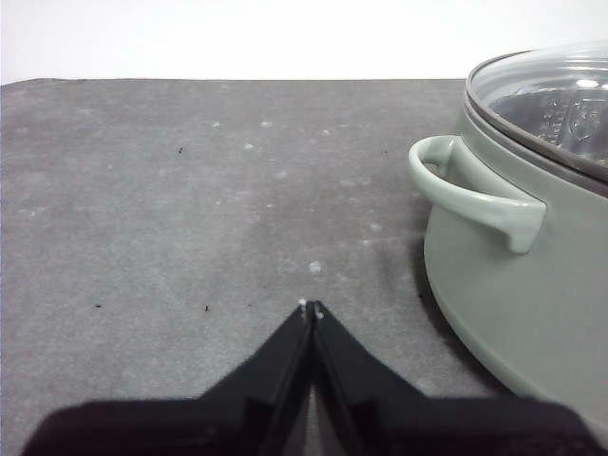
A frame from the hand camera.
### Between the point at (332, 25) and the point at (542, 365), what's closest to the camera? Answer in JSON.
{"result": "point at (542, 365)"}

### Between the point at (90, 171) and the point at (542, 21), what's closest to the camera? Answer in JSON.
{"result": "point at (90, 171)"}

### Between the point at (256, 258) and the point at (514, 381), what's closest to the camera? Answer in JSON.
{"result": "point at (514, 381)"}

